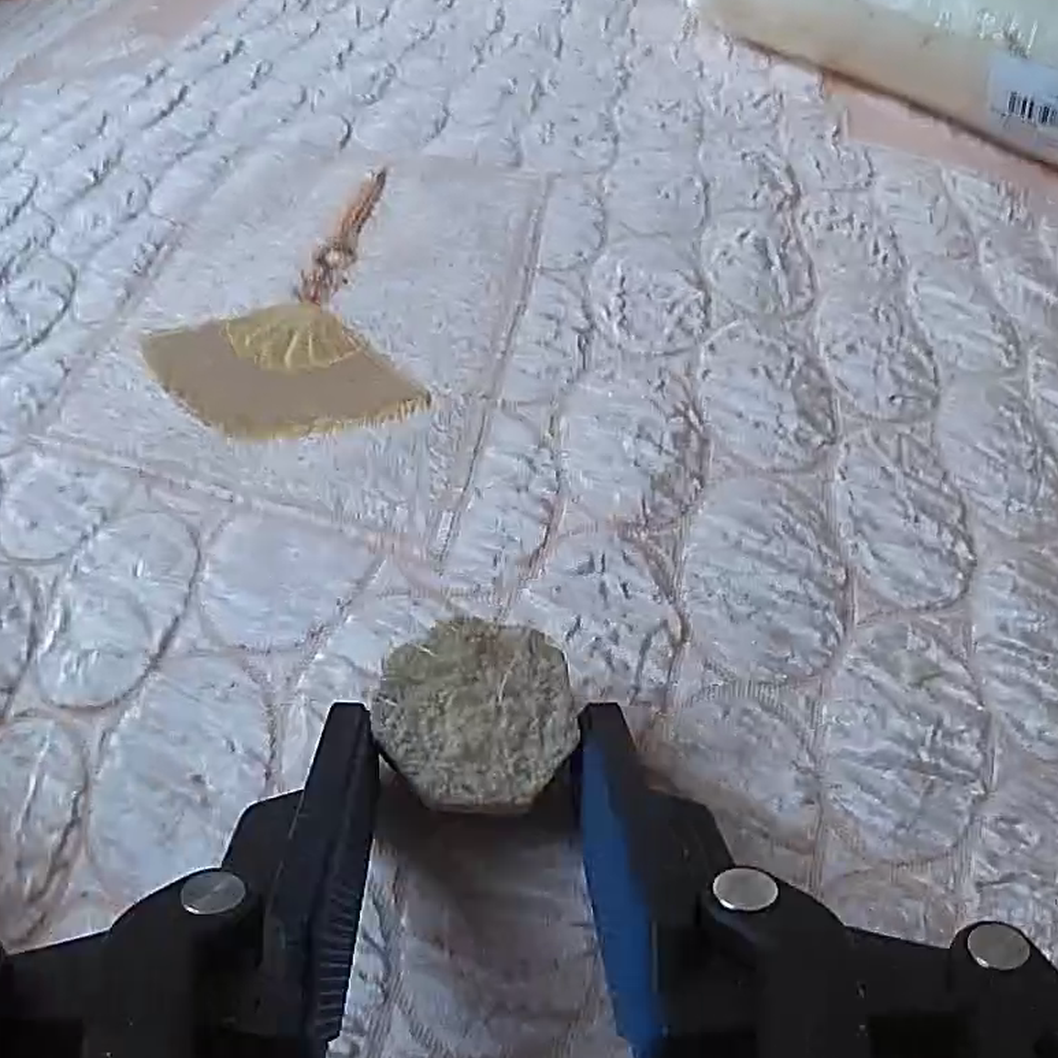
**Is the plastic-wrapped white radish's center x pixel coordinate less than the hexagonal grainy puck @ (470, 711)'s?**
no

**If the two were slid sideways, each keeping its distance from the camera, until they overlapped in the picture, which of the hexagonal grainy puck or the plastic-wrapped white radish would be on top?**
the hexagonal grainy puck

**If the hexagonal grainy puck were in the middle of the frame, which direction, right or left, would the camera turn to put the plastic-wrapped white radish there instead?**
right

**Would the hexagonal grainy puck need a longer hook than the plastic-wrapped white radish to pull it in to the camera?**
no

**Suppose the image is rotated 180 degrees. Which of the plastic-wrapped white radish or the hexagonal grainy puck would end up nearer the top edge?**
the hexagonal grainy puck

